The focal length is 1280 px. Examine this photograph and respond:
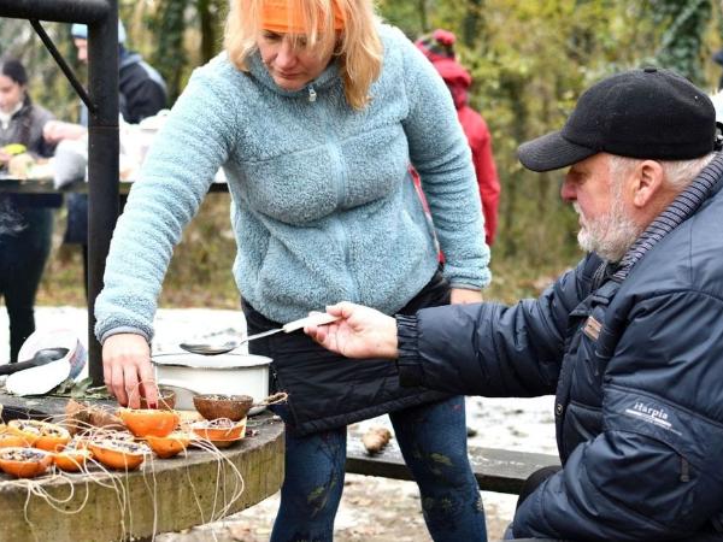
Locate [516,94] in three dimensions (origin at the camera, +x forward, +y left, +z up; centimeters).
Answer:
(1490, -180, 205)

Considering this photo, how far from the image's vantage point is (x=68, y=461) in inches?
96.7

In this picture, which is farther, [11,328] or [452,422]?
[11,328]

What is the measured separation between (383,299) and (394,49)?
0.64m

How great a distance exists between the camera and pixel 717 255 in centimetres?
228

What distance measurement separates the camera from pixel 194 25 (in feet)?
48.8

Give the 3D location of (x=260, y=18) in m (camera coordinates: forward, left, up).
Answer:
(2.91, 0.23, 0.57)

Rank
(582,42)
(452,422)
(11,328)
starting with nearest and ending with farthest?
(452,422) < (11,328) < (582,42)

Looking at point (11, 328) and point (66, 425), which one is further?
point (11, 328)

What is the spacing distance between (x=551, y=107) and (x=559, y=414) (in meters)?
12.6

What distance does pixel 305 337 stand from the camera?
326 centimetres

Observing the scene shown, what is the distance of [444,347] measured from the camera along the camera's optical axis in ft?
9.72

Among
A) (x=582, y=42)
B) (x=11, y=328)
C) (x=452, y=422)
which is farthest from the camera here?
(x=582, y=42)

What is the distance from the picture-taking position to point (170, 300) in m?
12.9

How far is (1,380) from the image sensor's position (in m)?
3.59

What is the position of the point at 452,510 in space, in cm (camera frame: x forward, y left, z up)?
(345, -24, -64)

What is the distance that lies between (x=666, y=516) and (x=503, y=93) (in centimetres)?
1303

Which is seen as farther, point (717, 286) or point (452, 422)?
point (452, 422)

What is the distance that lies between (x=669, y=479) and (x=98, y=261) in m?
1.97

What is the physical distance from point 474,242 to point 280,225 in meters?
0.63

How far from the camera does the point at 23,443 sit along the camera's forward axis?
2.50 metres

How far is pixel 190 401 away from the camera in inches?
118

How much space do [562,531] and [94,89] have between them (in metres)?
2.01
